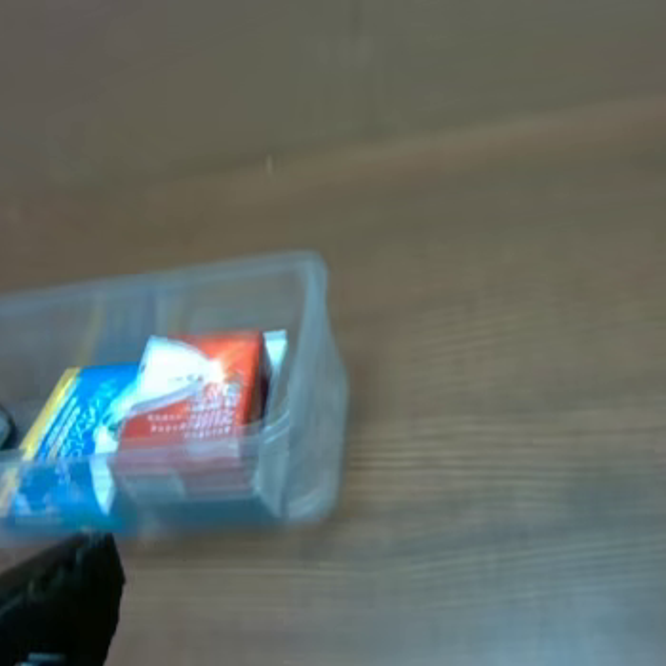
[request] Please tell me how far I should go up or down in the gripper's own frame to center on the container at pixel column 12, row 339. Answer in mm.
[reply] 104 mm down
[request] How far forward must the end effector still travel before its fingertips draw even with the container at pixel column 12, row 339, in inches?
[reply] approx. 12.2 in
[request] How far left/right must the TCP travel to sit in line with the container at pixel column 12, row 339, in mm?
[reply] 273 mm left
